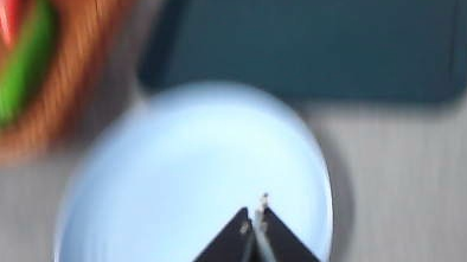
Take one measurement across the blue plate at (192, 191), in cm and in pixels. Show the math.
Physical size ≈ 20.3 cm
Edge pixels: (55, 230), (323, 156)
Size in pixels = √((323 - 55)² + (230 - 156)²) = 278 px
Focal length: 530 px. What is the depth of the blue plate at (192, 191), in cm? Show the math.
Depth = focal length × physical size / size in pixels = 530 × 20.3 / 278 = 38.7 cm
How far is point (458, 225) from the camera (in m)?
0.33
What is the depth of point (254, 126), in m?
0.40
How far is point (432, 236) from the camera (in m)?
0.33
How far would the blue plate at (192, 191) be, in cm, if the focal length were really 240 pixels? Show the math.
Depth = focal length × physical size / size in pixels = 240 × 20.3 / 278 = 17.5 cm
